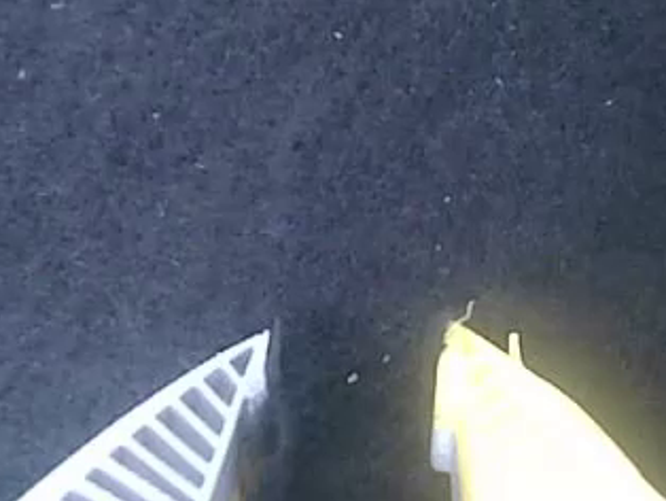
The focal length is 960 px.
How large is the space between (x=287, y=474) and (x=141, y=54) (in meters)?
0.063

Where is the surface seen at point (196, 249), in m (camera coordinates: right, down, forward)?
(-0.019, 0.000, 0.137)

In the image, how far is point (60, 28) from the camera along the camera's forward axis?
13.7 centimetres

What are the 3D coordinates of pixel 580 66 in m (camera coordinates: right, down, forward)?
(0.037, -0.028, 0.142)

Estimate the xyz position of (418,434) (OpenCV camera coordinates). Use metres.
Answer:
(0.012, 0.026, 0.139)

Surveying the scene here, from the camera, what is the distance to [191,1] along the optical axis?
0.138m

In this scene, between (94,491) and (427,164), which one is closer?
(94,491)

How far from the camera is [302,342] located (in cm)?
13.8

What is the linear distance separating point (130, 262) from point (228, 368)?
0.102 feet

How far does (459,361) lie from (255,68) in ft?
0.168

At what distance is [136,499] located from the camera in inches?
3.66

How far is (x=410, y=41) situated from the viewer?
140 millimetres

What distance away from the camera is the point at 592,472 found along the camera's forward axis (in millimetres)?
100

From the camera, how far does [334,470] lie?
0.453ft

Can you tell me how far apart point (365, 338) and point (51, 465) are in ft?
0.151

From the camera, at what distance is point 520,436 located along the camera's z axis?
0.346 feet

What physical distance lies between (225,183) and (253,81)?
0.015 meters

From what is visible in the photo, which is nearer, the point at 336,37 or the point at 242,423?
the point at 242,423

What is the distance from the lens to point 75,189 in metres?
0.136

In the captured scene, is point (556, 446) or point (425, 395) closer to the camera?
point (556, 446)
